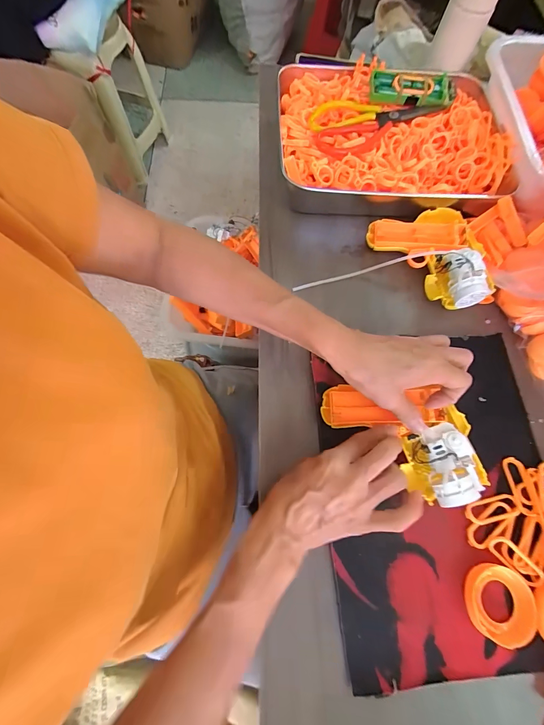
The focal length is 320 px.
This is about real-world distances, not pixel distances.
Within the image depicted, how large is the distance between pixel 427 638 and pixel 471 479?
14.0 centimetres

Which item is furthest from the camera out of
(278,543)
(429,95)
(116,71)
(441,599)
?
(116,71)

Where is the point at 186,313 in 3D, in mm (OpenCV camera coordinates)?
(-163, -93, 611)

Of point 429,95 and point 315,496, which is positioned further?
point 429,95

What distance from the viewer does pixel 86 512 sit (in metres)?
0.173

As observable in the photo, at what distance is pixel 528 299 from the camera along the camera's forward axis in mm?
359

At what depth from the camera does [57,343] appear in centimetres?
17.4

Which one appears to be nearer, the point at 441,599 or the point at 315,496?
the point at 315,496

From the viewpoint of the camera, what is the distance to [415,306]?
0.402 metres

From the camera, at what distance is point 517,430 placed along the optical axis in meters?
0.345

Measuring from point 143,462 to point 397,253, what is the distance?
1.215ft

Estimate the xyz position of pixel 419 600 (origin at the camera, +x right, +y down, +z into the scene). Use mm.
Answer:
(131, 212, 285)

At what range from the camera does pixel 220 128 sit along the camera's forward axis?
162.1cm

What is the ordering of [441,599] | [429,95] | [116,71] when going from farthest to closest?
[116,71] → [429,95] → [441,599]

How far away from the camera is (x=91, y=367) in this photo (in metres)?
0.189

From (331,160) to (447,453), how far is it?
36.5 cm

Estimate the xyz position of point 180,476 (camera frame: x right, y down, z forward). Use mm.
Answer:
(-83, 103, 291)

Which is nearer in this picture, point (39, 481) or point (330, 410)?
point (39, 481)

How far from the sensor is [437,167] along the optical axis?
0.432 m

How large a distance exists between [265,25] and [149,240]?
7.063 feet

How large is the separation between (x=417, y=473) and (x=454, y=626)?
128 millimetres

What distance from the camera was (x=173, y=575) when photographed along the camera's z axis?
29.1 centimetres

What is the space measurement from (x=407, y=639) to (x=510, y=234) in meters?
0.457
